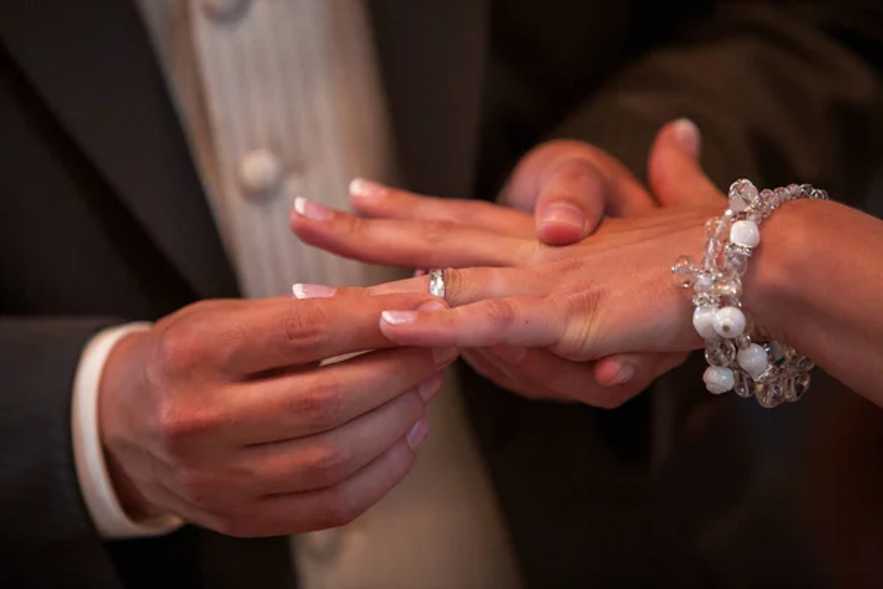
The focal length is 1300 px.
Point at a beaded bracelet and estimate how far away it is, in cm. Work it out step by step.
Position in the image: (724, 301)
Opposite edges: (733, 183), (748, 395)
Span in pixels = sqrt((748 - 733)**2 + (395 - 183)**2) = 213 px
Actual span ~ 8.1 cm
Distance from the camera = focal length * actual span / span in pixels = 1300 * 8.1 / 213 = 49.4 cm
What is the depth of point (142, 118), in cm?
55.9
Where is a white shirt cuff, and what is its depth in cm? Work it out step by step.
Position in the image: (93, 445)
Opposite edges: (89, 342), (116, 538)
Span in pixels = sqrt((116 - 89)**2 + (538 - 342)**2) = 198 px
Actual span ~ 7.9 cm
Distance from the camera = focal length * actual span / span in pixels = 1300 * 7.9 / 198 = 51.9 cm
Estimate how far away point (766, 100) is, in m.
0.63
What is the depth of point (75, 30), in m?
0.55
